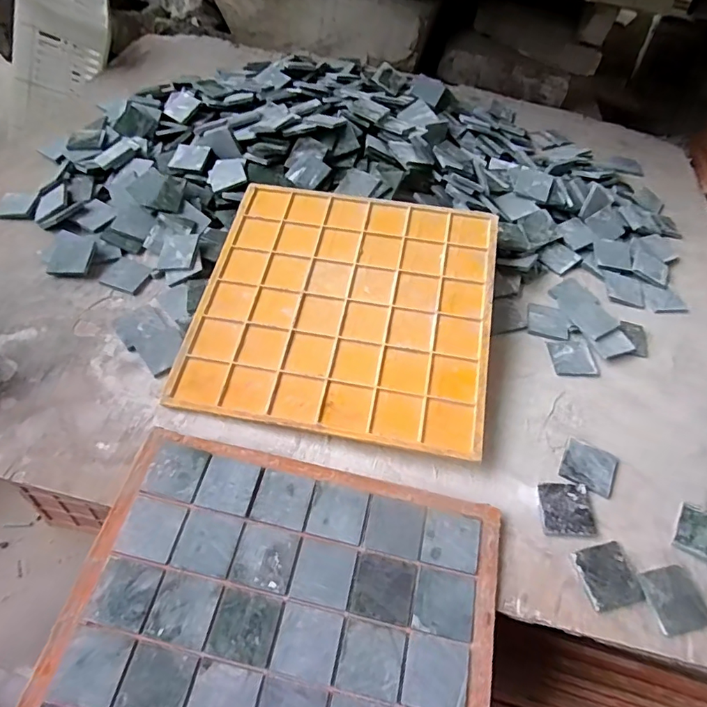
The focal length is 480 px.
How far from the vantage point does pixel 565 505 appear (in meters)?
0.455

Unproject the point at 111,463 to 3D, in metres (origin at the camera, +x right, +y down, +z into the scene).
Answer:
(-0.233, 0.105, 0.462)

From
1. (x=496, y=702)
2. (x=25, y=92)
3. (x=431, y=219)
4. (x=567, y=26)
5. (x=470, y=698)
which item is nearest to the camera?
(x=470, y=698)

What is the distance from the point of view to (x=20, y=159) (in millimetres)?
659

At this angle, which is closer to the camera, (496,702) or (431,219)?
(496,702)

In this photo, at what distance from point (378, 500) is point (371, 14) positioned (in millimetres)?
845

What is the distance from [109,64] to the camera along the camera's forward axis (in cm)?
81.9

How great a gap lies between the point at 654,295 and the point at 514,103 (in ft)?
1.672

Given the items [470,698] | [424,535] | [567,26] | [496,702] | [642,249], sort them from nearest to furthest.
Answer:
[470,698] < [424,535] < [496,702] < [642,249] < [567,26]

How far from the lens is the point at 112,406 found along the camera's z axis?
1.617 ft

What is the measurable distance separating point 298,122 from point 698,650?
71.9 cm

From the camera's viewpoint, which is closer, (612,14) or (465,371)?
(465,371)

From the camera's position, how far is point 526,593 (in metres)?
0.415

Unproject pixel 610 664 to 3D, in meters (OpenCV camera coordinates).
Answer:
(0.266, 0.322, 0.498)

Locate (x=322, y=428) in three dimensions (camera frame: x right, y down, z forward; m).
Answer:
(-0.031, 0.075, 0.482)

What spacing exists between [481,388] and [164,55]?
0.850 m

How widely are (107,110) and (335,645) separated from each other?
30.89 inches

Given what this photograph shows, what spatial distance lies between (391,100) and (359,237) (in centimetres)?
28.6

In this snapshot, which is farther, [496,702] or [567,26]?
[567,26]

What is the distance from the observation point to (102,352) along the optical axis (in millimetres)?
524

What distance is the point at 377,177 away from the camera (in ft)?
2.081

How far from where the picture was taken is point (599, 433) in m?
0.507

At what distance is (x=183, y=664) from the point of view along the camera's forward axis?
37.3 centimetres
